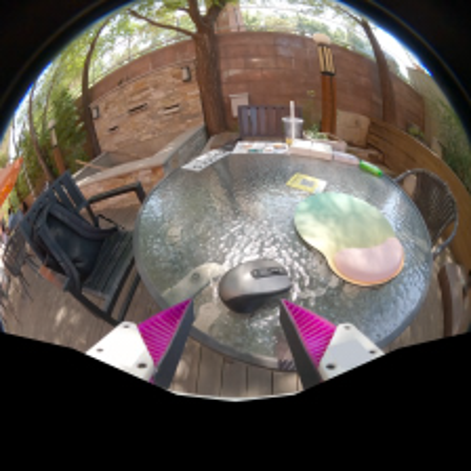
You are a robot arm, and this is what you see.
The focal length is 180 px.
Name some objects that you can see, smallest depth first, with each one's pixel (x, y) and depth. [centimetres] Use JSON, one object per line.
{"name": "black computer mouse", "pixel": [249, 284], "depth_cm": 20.9}
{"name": "pastel mouse pad", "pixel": [356, 240], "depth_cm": 27.3}
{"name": "yellow card", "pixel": [301, 181], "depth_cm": 43.4}
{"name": "green marker", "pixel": [366, 167], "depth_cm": 48.4}
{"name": "white box", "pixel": [303, 148], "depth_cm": 56.2}
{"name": "clear plastic cup", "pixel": [289, 123], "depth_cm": 61.3}
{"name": "black outdoor chair", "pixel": [255, 120], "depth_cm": 115.8}

